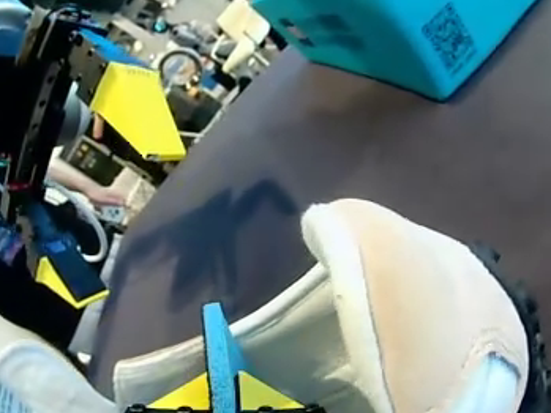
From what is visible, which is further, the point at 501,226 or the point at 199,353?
the point at 501,226

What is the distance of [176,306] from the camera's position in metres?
0.369

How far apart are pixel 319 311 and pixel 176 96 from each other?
259.6 centimetres

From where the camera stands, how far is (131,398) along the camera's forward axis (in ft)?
0.340

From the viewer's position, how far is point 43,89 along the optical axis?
0.135m

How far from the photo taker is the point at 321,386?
120 mm

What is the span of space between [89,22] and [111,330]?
534 mm

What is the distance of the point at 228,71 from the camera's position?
2709mm

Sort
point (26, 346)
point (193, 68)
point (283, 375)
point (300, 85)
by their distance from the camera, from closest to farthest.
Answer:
point (26, 346) < point (283, 375) < point (300, 85) < point (193, 68)

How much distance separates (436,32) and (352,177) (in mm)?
142

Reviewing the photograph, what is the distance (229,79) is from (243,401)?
3634 millimetres

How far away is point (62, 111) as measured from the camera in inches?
6.23

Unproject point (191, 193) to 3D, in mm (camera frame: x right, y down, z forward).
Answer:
(-151, -26, 592)

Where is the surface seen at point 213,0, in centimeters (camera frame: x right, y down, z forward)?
(-96.0, -383.6, 521.2)

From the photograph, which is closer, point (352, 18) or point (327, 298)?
point (327, 298)

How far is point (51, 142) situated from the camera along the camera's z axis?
0.164 meters

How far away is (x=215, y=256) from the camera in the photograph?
1.225 feet

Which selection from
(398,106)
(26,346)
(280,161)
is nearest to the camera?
(26,346)

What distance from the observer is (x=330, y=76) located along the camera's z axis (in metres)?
0.433

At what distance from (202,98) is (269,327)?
2719 millimetres

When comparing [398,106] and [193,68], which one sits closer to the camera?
[398,106]

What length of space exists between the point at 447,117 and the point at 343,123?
0.126 m

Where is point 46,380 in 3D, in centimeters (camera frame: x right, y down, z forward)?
(-8.7, 6.5, 9.2)
